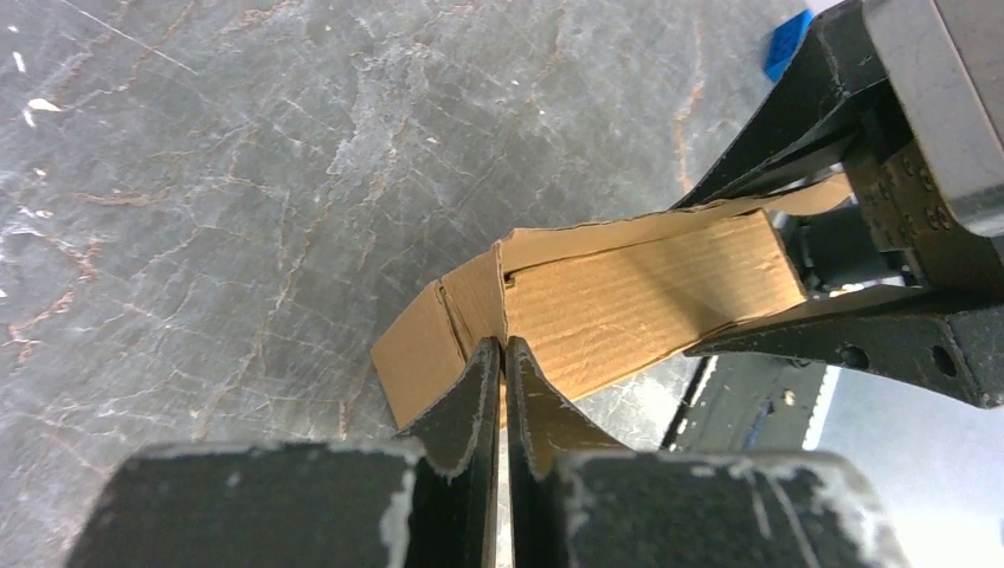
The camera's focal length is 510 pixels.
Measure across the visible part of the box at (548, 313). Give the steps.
Real size ≈ 19.3 cm
Endpoints: (377, 342), (792, 273)
Apparent size = sqrt((792 - 377)^2 + (342 - 273)^2) = 421 px
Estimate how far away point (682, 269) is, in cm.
21.1
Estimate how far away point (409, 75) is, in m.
0.273
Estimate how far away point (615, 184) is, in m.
0.338
